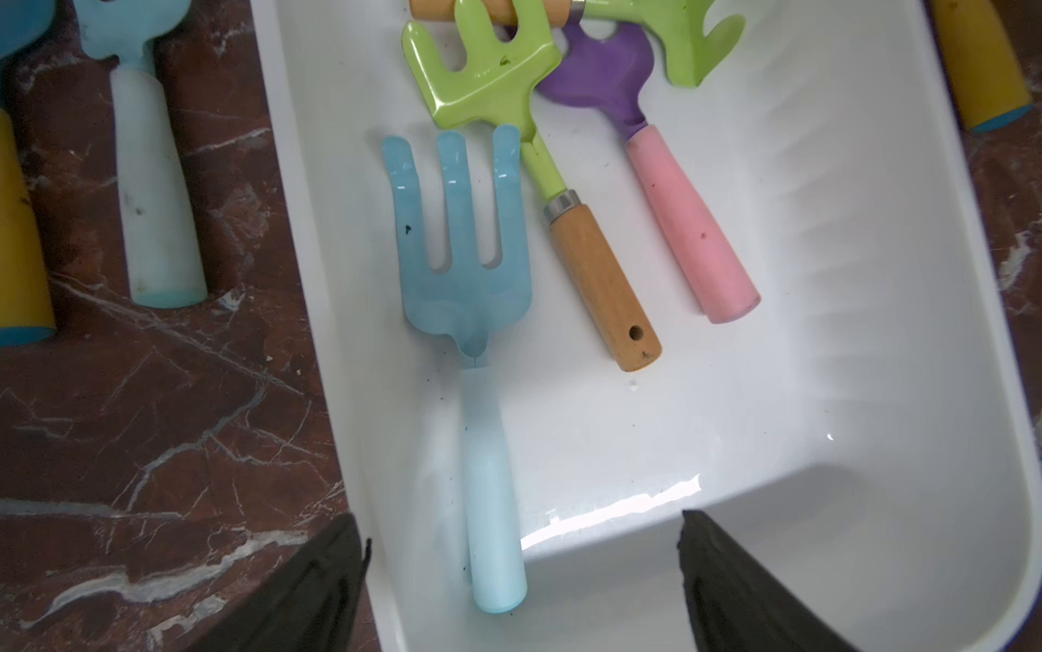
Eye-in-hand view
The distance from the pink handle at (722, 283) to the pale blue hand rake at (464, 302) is 12.8 centimeters.
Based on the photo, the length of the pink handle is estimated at 10.1 centimeters.
